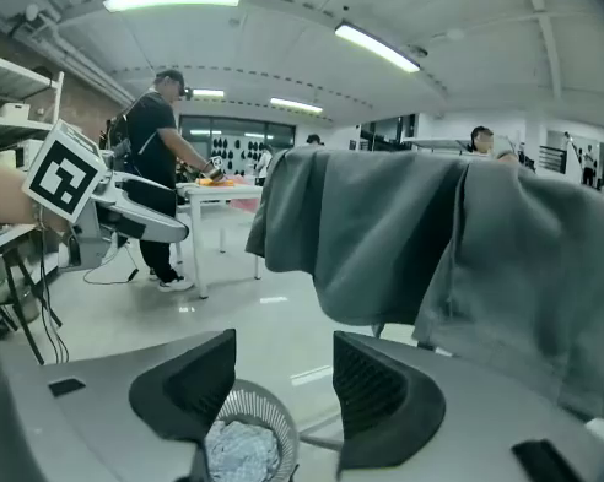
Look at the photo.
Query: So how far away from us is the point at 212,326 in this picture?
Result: 3.2ft.
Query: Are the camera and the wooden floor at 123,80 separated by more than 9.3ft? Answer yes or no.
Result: Wooden floor not visible.
